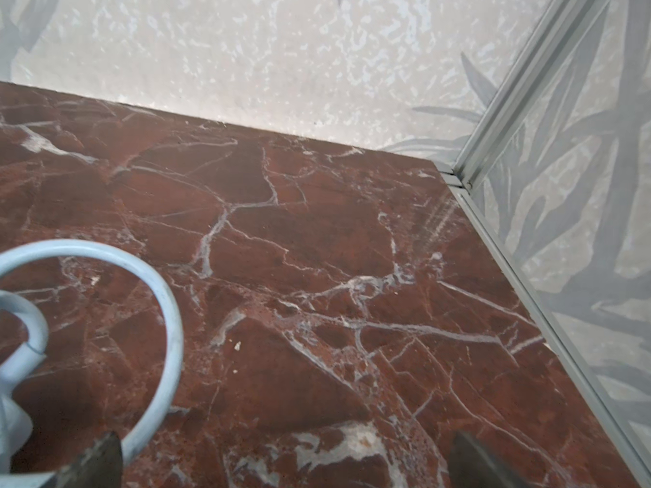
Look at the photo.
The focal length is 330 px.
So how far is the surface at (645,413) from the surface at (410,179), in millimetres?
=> 284 millimetres.
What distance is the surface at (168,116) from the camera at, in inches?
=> 14.1 inches.
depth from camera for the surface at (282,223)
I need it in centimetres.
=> 29.0 centimetres.
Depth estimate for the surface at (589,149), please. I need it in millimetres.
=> 380 millimetres.
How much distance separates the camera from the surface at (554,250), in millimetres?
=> 400 millimetres.
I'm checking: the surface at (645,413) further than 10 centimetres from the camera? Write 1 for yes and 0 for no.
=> 1
